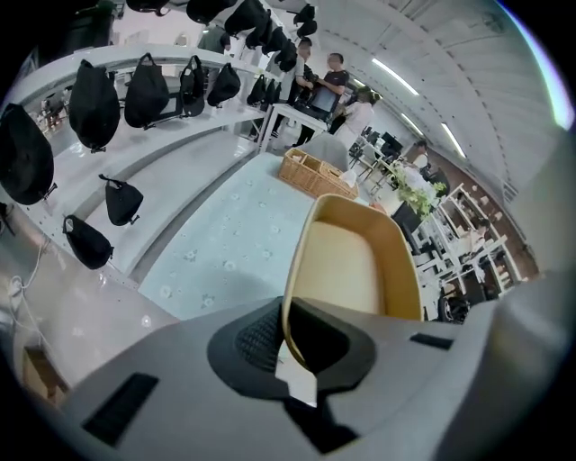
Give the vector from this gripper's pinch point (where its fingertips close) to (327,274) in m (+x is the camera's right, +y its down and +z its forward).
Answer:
(0.037, -0.004, 0.037)

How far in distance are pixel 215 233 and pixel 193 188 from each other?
885mm

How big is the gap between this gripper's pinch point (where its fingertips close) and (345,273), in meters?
0.074

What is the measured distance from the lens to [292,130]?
10.144 ft

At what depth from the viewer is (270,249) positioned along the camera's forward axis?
0.321 m

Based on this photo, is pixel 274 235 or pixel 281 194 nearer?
pixel 274 235

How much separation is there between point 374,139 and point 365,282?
17.725ft

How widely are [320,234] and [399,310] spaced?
0.465 ft

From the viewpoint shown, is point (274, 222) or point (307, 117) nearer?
point (274, 222)

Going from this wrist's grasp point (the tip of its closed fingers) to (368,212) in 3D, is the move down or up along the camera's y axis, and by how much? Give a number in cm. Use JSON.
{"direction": "up", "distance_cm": 7.7}

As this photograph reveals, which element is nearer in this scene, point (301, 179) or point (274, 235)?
point (274, 235)

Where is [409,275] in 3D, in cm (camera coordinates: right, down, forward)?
(14.9, 5.4, 13.0)

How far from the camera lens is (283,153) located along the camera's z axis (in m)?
2.195

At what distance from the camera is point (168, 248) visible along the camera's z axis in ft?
0.725

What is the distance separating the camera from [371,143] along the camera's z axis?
366.4cm

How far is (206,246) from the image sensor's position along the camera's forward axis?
0.857ft

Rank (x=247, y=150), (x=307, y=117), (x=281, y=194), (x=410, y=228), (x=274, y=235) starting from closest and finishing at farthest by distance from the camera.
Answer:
1. (x=274, y=235)
2. (x=281, y=194)
3. (x=410, y=228)
4. (x=307, y=117)
5. (x=247, y=150)

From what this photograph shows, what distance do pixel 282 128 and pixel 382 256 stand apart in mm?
2762

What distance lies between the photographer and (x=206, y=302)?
0.679ft

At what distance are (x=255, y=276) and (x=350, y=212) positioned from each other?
0.218 metres

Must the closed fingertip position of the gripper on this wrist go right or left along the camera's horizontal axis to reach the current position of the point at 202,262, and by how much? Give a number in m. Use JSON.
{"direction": "left", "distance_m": 0.176}

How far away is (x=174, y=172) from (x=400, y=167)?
1437 mm

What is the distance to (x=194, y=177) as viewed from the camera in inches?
37.13

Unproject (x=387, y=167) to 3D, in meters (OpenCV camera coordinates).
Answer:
(2.032, -1.307, 2.258)

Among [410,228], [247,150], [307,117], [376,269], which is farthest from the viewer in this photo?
[247,150]

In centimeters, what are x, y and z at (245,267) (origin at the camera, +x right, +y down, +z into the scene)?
(-8.9, 7.7, 27.3)

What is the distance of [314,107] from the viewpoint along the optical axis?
1570mm
